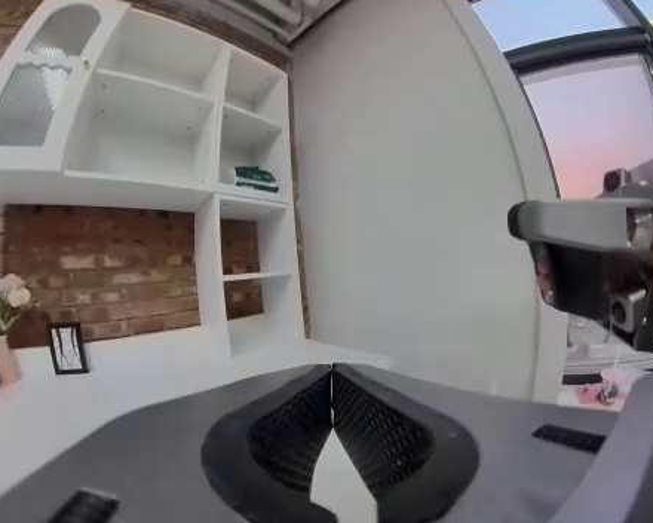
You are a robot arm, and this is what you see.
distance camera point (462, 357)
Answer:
73.2 centimetres
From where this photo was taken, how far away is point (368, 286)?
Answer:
99.9 centimetres
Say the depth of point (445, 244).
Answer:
76.9 centimetres
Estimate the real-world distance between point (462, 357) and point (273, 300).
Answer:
77.4 centimetres
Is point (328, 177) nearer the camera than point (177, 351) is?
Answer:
Nope
